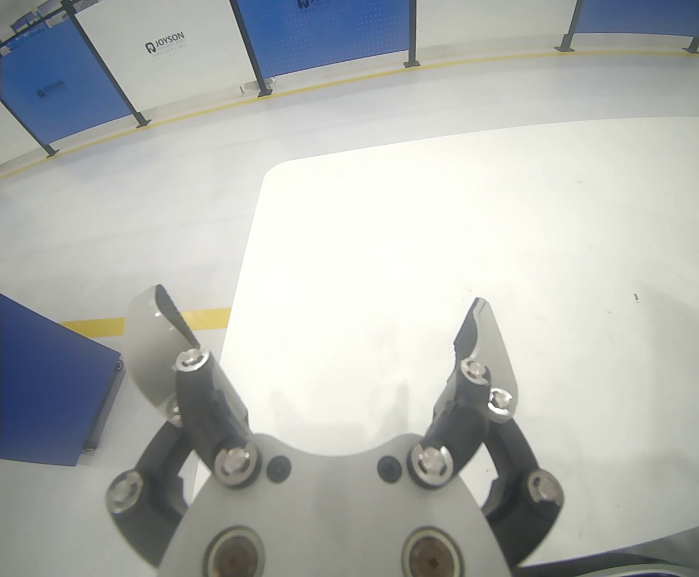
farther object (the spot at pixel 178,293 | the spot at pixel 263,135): the spot at pixel 263,135
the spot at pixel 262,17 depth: 219 cm
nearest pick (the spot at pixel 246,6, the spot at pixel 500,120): the spot at pixel 500,120
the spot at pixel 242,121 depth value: 240 cm
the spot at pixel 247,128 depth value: 230 cm
